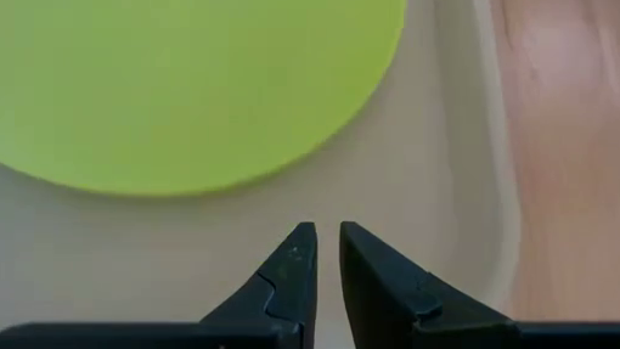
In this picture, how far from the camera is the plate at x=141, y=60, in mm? 183 millimeters.
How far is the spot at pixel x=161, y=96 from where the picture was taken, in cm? 18.1 centimeters.
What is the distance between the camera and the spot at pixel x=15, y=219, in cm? 16.3 centimeters.
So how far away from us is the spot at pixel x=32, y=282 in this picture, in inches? 6.2 inches.
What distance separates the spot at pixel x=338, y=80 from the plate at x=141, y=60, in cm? 9.7 centimeters.
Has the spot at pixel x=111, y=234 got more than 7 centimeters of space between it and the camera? Yep.
